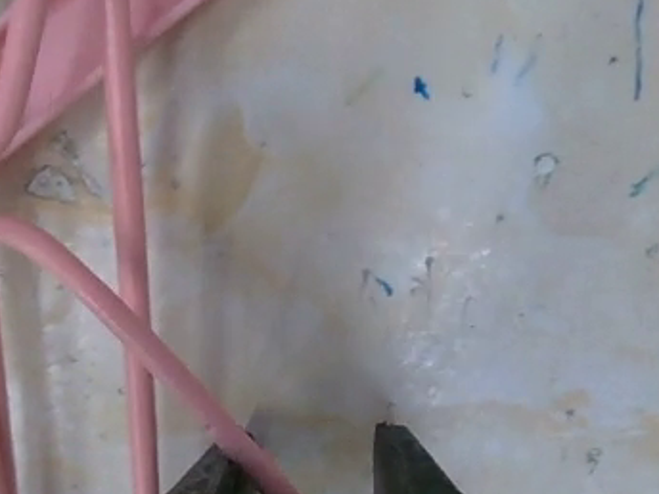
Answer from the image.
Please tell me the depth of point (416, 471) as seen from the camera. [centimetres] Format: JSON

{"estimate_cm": 11.3}

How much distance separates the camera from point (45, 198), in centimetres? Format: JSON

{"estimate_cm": 14.0}

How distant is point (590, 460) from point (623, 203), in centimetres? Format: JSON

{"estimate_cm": 4.9}

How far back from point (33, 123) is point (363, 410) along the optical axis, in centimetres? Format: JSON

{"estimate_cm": 2.1}

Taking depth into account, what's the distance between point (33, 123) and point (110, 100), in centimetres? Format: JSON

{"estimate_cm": 1.2}

